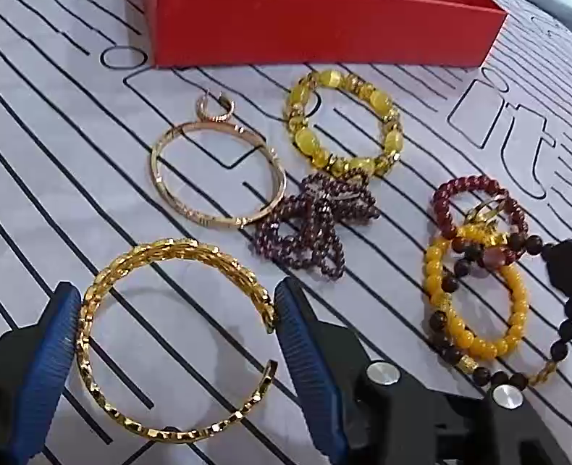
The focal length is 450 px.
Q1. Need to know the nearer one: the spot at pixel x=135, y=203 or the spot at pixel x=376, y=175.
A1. the spot at pixel x=135, y=203

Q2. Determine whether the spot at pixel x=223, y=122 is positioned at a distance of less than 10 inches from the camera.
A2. yes

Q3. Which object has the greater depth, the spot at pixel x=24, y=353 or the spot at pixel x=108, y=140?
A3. the spot at pixel x=108, y=140

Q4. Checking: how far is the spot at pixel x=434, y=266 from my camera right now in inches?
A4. 7.5 inches

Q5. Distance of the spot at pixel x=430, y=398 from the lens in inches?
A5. 3.1 inches

